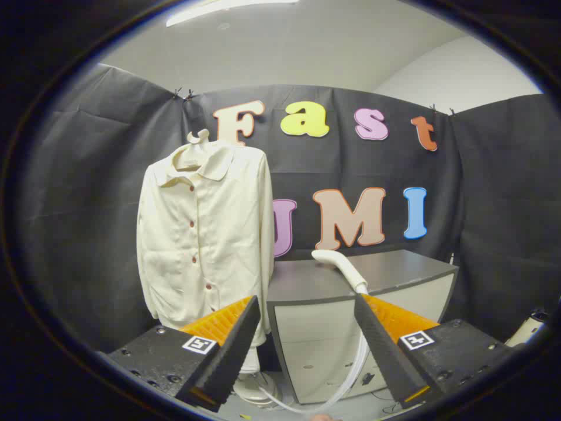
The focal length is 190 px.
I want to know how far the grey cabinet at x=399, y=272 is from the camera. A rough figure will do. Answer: 38 centimetres or so.
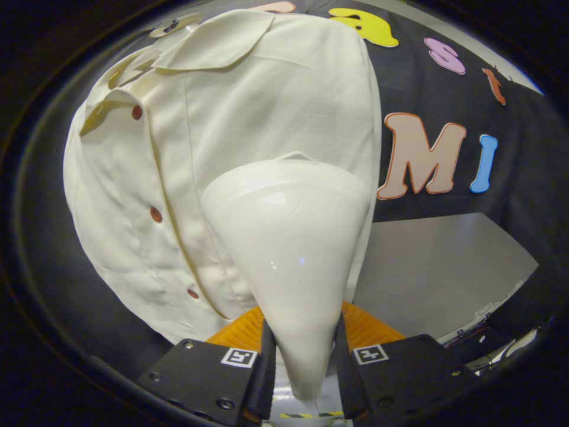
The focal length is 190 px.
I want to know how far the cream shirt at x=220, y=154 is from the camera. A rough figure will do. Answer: 12 centimetres or so.
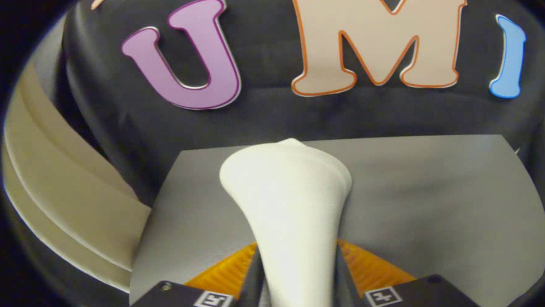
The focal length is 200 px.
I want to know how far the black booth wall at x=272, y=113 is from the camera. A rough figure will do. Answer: 41 centimetres or so.
